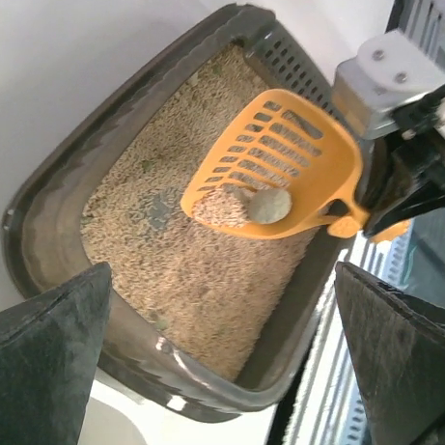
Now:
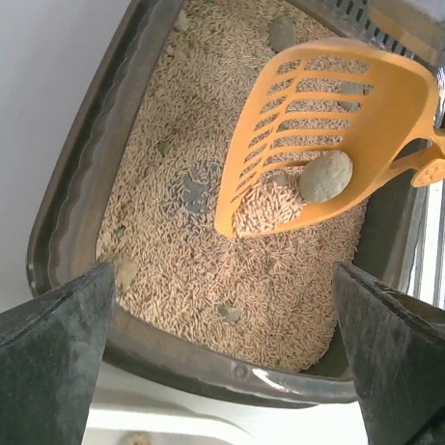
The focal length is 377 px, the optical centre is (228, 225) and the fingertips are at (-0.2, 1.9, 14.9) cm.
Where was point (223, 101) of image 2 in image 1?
[205, 148]
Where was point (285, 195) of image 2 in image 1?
[236, 206]
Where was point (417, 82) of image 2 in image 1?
[349, 155]
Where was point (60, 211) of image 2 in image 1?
[54, 175]
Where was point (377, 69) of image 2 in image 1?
[327, 138]
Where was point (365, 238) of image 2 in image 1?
[287, 295]
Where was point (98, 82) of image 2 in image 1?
[121, 93]
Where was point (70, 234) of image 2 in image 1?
[66, 190]
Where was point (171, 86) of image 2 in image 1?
[169, 121]
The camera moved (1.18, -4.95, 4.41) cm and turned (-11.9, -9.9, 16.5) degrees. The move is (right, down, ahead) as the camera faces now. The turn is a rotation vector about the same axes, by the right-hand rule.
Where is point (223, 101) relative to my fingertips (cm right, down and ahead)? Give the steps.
Same point in image 1: (205, 148)
Lens distortion: small
Corrected for the turn = (205, 148) rotated by (11.9, 9.9, -16.5) degrees = (236, 64)
Shift in y = 64 - 101 = -37 px
Pixels from centre = 64 - 225 = -161 px
Depth = (focal length × move down - pixels from centre × move ahead) / shift = (377 × (-4.95) - (-161) × 4.41) / (-37) = (-1866.15 - (-710.01)) / (-37) = -1156.14 / (-37) = 31.2 cm
Right of the camera = (x - centre x) × depth / focal length = (223 - 228) × 31.2 / 377 = -0.4 cm
Down from the camera = (y - centre y) × depth / focal length = (101 - 225) × 31.2 / 377 = -10.3 cm
From the fingertips = (right, down, depth) - fingertips = (-0.4, -10.3, 31.2) - (-0.2, 1.9, 14.9) = (-0.2, -12.2, 16.3) cm
Would closing now pinch that exact spot? no
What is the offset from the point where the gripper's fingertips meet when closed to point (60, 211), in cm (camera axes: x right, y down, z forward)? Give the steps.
Same point in image 1: (54, 175)
Lens distortion: small
Corrected for the turn = (54, 175) rotated by (11.9, 9.9, -16.5) degrees = (105, 141)
Shift in y = 141 - 211 = -70 px
Pixels from centre = 141 - 225 = -84 px
Depth = (focal length × move down - pixels from centre × move ahead) / shift = (377 × (-4.95) - (-84) × 4.41) / (-70) = (-1866.15 - (-370.44)) / (-70) = -1495.71 / (-70) = 21.4 cm
Right of the camera = (x - centre x) × depth / focal length = (60 - 228) × 21.4 / 377 = -9.5 cm
Down from the camera = (y - centre y) × depth / focal length = (211 - 225) × 21.4 / 377 = -0.8 cm
From the fingertips = (right, down, depth) - fingertips = (-9.5, -0.8, 21.4) - (-0.2, 1.9, 14.9) = (-9.3, -2.7, 6.5) cm
Would closing now pinch that exact spot? no
